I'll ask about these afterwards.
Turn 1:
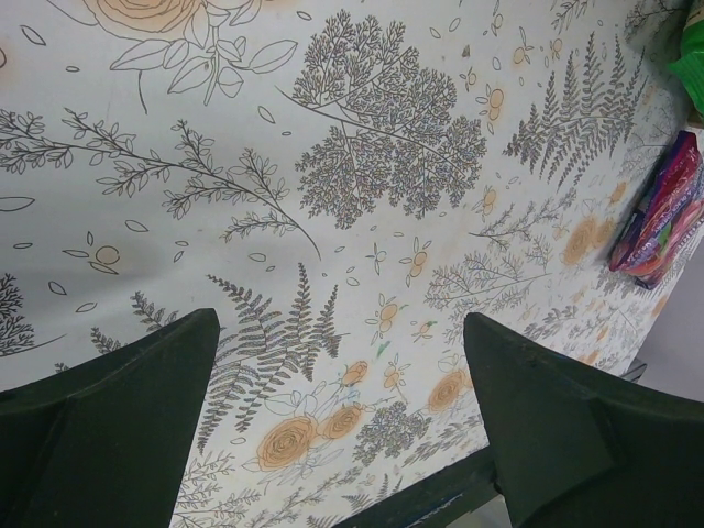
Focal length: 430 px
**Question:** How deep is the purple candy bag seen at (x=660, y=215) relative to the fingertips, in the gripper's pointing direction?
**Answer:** Approx. 0.204 m.

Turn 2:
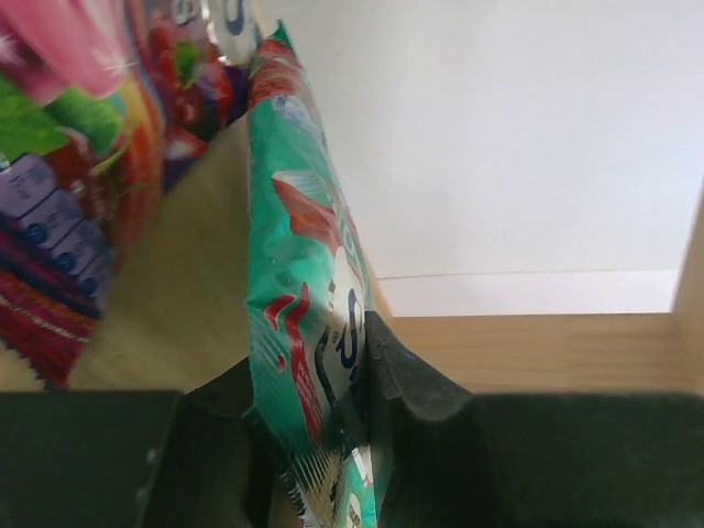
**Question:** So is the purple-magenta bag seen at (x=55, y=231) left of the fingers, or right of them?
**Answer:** Left.

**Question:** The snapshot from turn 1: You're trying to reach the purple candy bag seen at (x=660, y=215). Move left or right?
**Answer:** Right.

